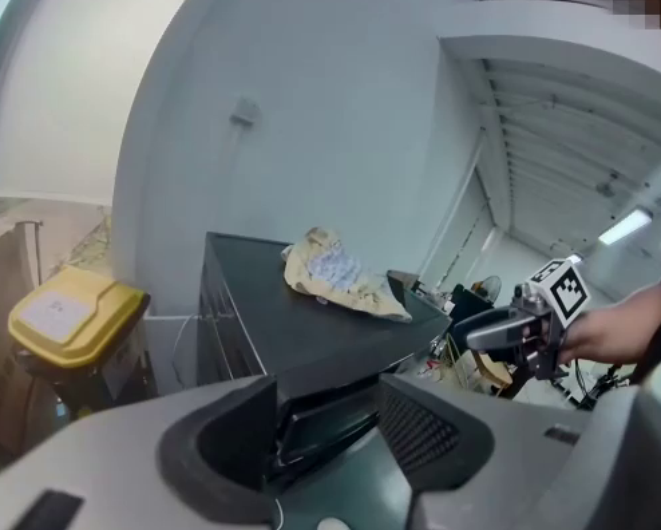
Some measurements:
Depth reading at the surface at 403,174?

123 cm

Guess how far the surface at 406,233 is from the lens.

157 cm

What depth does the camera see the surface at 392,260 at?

163 cm

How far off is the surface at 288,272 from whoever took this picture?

42 cm

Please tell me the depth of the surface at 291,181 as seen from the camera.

83 cm

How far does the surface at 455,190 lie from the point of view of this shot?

182 cm

